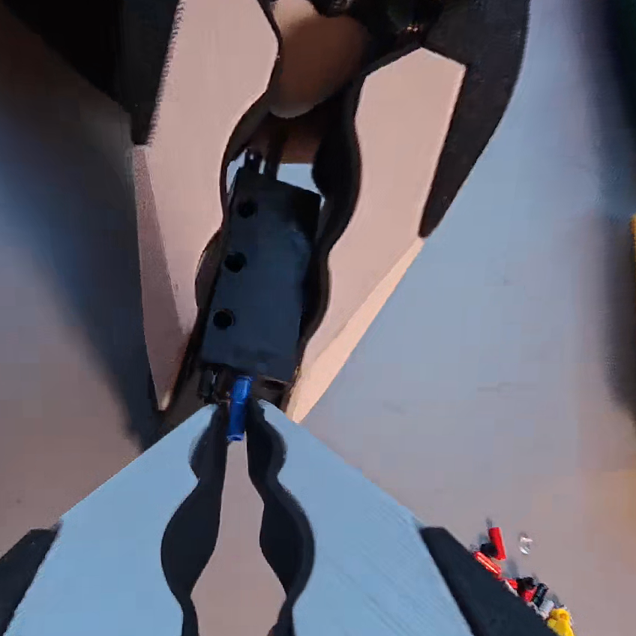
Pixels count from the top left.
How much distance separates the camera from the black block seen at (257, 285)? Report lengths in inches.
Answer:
6.3 inches
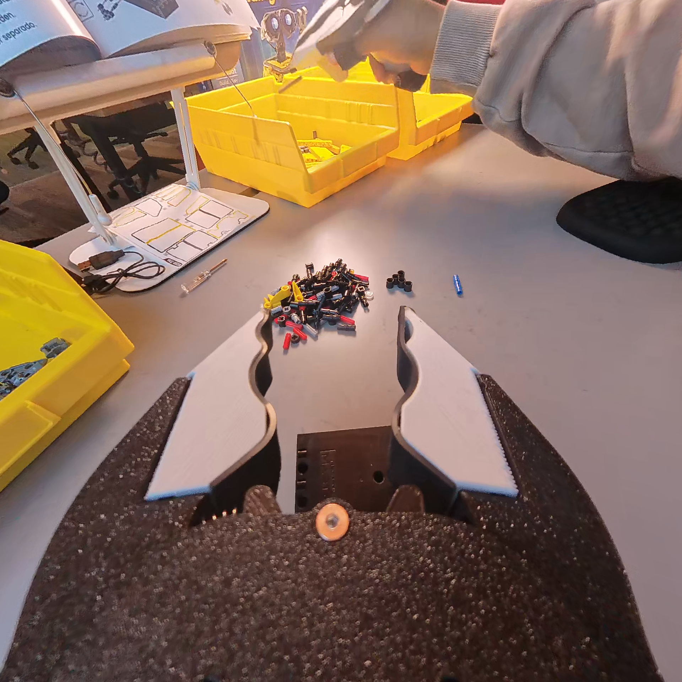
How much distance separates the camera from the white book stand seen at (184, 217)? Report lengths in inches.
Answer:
15.0 inches
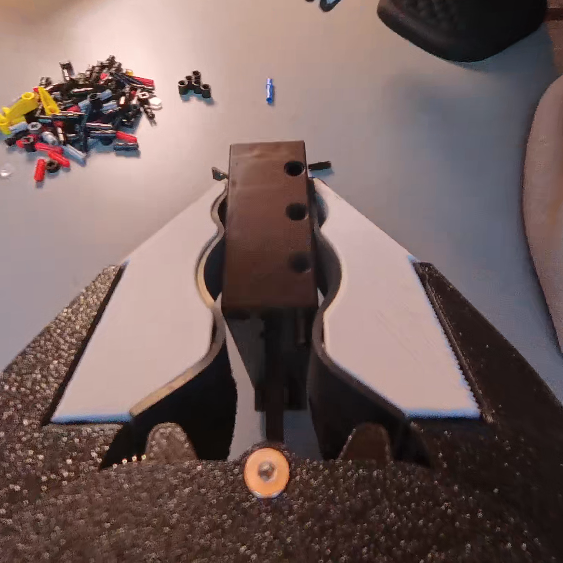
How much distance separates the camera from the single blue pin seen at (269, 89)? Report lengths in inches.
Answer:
11.2 inches
